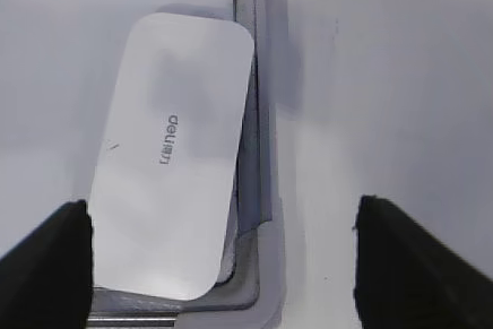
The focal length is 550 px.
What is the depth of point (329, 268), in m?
0.27
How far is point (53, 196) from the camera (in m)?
0.27
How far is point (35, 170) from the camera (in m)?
0.27
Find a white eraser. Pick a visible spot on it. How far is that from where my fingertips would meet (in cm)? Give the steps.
Where the fingertips would meet: pixel (221, 234), depth ≈ 12.1 cm
White eraser: pixel (167, 161), depth ≈ 24.0 cm
Forward = object depth - fingertip depth = 24.0 - 12.1 = 11.9 cm
Right of the fingertips ≈ -2.4 cm
Down from the fingertips ≈ -0.7 cm
Distance = √(forward² + right² + down²) = √(11.9² + (-2.4)² + (-0.7)²) = 12.2 cm
